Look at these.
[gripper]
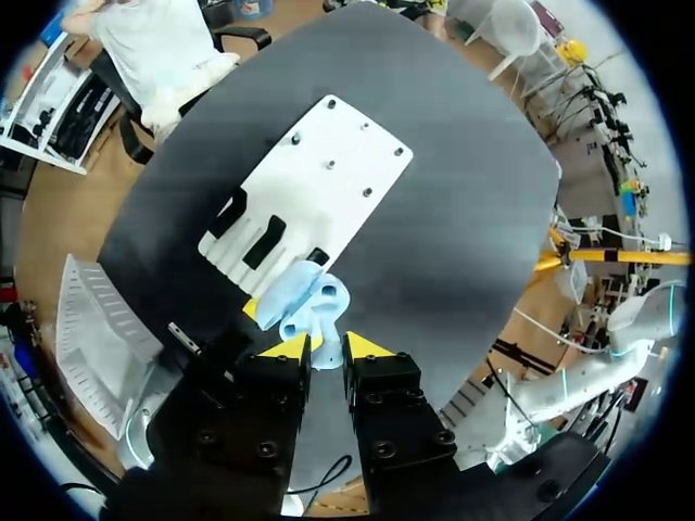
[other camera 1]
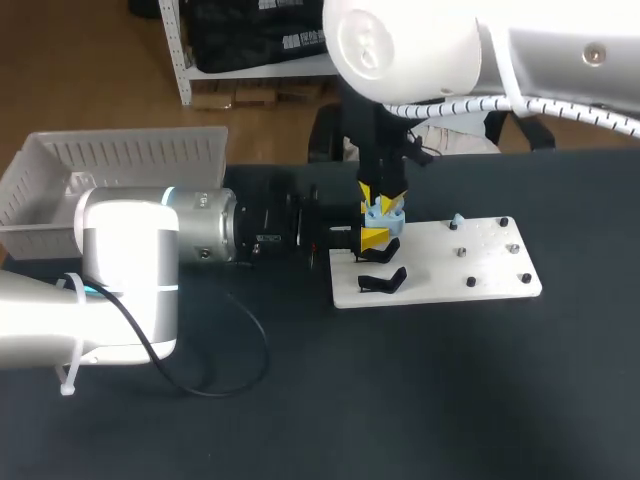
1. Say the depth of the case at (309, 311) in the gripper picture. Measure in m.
roughly 0.127 m
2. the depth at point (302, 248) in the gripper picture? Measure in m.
roughly 0.287 m
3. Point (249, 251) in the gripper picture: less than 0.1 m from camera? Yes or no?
no
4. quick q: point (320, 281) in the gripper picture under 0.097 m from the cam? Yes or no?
no
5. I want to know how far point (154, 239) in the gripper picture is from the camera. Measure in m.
roughly 0.272 m
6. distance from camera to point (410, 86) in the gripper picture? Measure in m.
roughly 0.311 m
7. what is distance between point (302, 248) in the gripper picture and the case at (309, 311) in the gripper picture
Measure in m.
roughly 0.166 m
